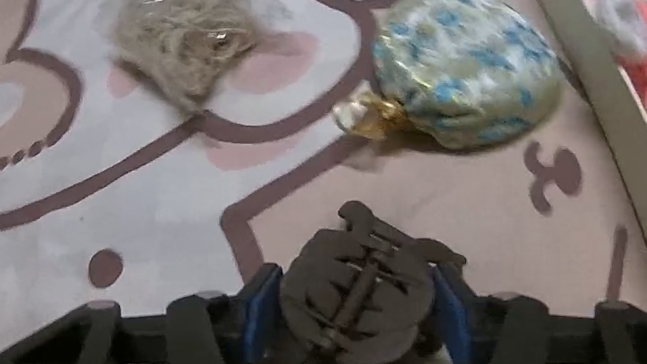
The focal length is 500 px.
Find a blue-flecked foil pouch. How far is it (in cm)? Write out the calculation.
Position in the image: (469, 70)
Edges: (375, 40), (535, 125)
Size in the image = sqrt((535 - 375)**2 + (125 - 40)**2) = 181 px
Real size ~ 8.2 cm
Depth = focal length * real size / size in the image = 500 * 8.2 / 181 = 22.7 cm
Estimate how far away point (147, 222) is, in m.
0.223
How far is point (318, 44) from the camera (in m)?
0.266
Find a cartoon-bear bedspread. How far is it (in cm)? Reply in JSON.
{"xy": [94, 154], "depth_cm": 24.8}
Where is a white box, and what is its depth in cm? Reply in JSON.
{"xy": [608, 59], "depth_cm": 19.2}
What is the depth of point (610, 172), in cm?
21.2
